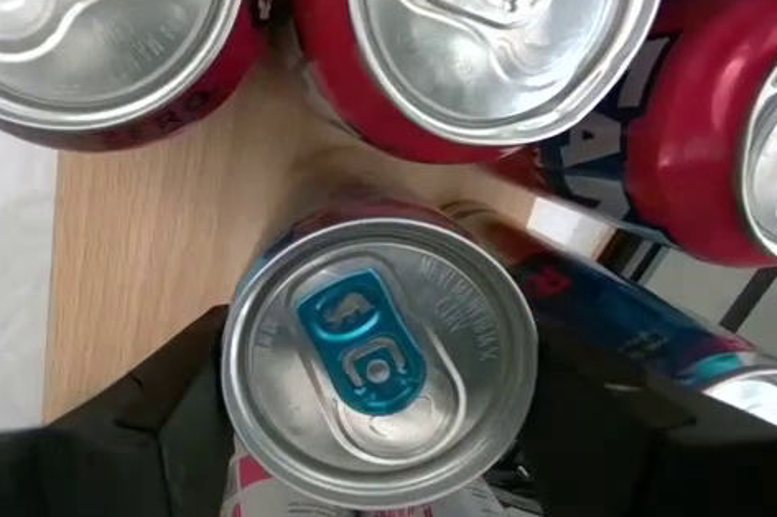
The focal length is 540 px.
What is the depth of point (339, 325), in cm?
9.3
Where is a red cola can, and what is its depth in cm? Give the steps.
Pixel: (469, 51)
Endpoints: (307, 57), (631, 57)
Apparent size = 631 - 307 = 324 px
Physical size ≈ 5.8 cm
Depth = focal length * physical size / apparent size = 540 * 5.8 / 324 = 9.7 cm
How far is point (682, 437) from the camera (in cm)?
6.2
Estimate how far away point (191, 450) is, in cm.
6.7
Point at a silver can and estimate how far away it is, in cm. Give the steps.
Pixel: (382, 336)
Endpoints: (266, 249), (486, 469)
Apparent size = sqrt((486 - 266)^2 + (469 - 249)^2) = 311 px
Physical size ≈ 5.6 cm
Depth = focal length * physical size / apparent size = 540 * 5.6 / 311 = 9.7 cm
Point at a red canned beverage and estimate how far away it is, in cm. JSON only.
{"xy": [700, 160], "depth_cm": 10.9}
